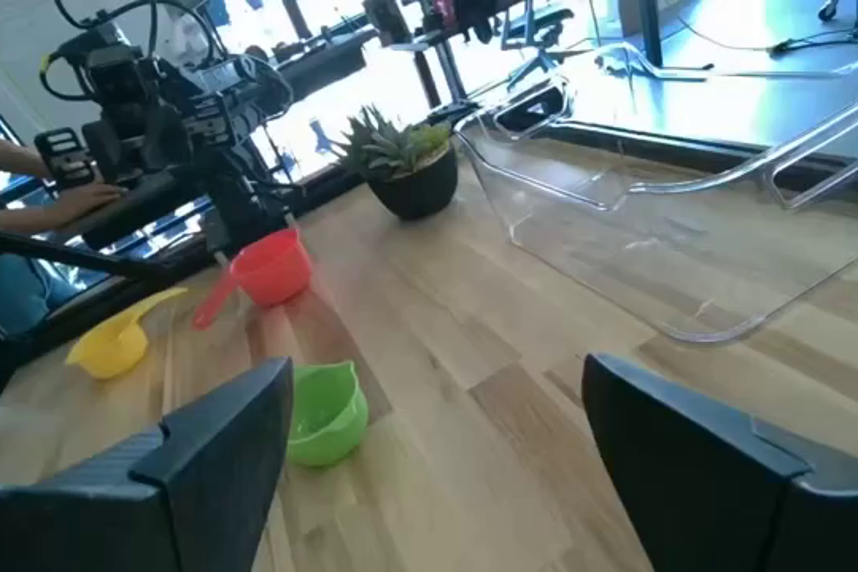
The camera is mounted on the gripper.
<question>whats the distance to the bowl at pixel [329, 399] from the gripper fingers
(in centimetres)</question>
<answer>25.6 centimetres</answer>
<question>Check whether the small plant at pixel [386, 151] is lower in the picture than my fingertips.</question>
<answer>no</answer>
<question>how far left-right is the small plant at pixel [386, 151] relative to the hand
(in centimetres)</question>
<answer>1.8 centimetres to the left</answer>
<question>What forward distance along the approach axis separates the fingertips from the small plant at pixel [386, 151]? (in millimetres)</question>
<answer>444 millimetres</answer>
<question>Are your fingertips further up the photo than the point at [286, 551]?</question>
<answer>yes</answer>
